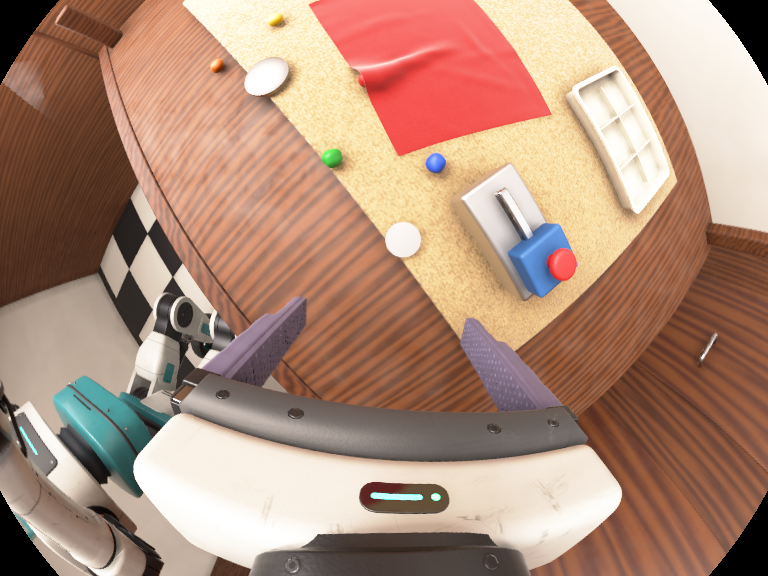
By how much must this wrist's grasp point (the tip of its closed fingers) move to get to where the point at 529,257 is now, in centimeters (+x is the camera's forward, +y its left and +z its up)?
(-0.4, -12.5, 5.4)

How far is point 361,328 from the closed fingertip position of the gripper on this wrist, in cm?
12.2

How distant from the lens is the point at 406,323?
0.321 metres

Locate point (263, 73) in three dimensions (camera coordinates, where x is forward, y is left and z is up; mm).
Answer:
(215, 144, 257)

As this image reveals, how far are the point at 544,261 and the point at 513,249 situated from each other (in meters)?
0.032

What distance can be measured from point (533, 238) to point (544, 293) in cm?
5.2

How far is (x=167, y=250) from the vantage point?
3.225ft

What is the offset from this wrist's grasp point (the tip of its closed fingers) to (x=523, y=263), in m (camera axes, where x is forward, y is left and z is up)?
(-0.001, -0.120, 0.049)

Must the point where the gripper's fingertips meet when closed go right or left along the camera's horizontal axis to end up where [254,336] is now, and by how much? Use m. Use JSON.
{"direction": "left", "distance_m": 0.069}

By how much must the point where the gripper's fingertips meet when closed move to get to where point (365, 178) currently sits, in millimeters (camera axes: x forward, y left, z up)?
(59, 21, 146)

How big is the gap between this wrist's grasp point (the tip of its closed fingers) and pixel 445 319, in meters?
0.136

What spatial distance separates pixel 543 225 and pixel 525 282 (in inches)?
2.32

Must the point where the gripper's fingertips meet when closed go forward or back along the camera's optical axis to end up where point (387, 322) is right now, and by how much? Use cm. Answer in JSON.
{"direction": "forward", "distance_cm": 11.4}

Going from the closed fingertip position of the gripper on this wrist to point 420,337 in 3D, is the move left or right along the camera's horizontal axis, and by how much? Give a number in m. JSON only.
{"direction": "right", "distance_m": 0.045}

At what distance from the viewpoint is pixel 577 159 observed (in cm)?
25.1

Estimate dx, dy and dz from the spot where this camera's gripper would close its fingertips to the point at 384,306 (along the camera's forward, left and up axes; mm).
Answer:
(109, 1, 5)

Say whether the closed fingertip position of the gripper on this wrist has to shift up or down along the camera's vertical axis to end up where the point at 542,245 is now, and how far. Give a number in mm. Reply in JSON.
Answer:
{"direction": "up", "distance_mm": 65}

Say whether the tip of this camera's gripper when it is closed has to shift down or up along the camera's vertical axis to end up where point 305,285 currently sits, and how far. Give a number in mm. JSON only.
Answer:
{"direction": "up", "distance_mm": 30}

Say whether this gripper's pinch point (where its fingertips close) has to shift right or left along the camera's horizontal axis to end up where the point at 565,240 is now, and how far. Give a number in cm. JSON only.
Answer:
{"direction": "right", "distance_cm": 16.6}

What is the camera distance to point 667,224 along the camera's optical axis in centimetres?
27.7
